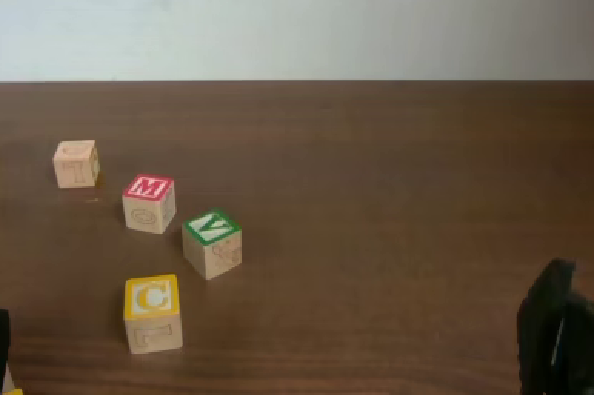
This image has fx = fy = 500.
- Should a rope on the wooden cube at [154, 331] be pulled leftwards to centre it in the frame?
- no
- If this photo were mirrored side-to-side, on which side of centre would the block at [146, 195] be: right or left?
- right
